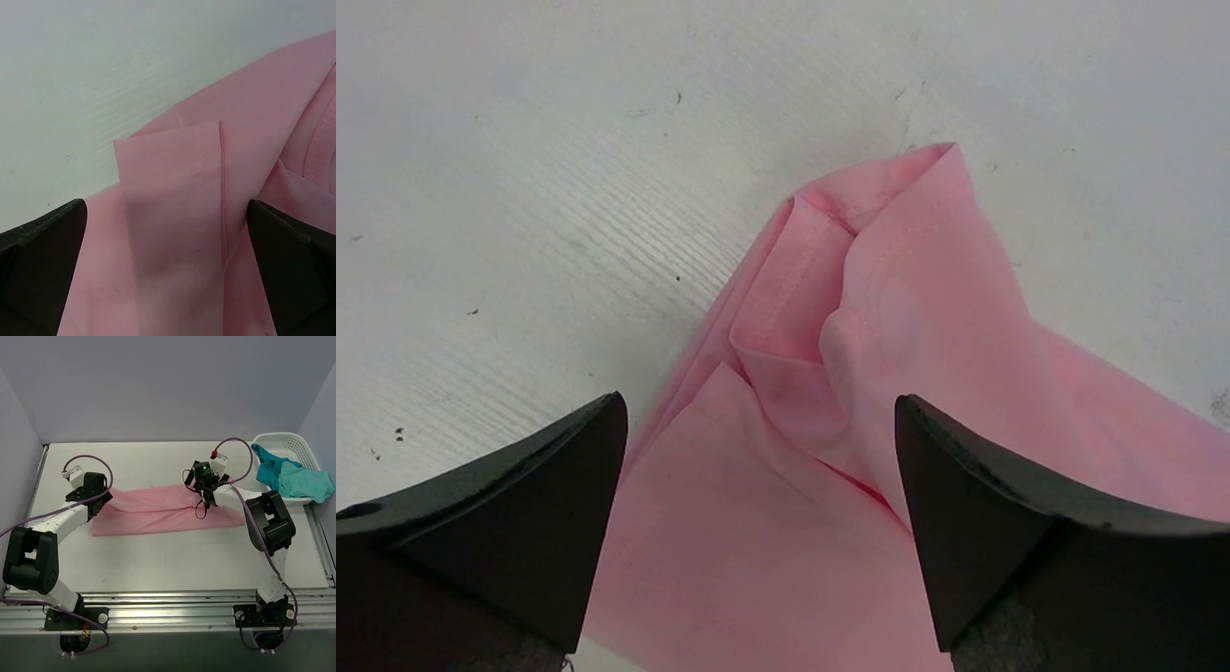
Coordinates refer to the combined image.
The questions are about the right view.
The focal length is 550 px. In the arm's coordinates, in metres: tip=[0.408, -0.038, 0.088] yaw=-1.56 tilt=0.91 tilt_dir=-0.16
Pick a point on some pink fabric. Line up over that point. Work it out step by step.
Pink fabric: at (923, 324)
Spot straight below the gripper: (732, 386)
Offset right in the image ≈ 0.076 m
Offset up in the image ≈ 0.025 m
Image right, in the arm's axes = (cos(yaw), sin(yaw)) = (cos(-1.56), sin(-1.56)) = (0.011, -1.000)
Image up, in the arm's axes = (-sin(yaw), cos(yaw)) = (1.000, 0.011)
Move = offset right * image right + offset up * image up = 0.076 * (0.011, -1.000) + 0.025 * (1.000, 0.011) = (0.026, -0.076) m
Goal = tip + move = (0.408, -0.038) + (0.026, -0.076) = (0.434, -0.114) m
Distance to move = sqrt(0.026^2 + (-0.076)^2) = 0.080 m
Already lined up (within 0.02 m)? 0.080 >= 0.02, so no
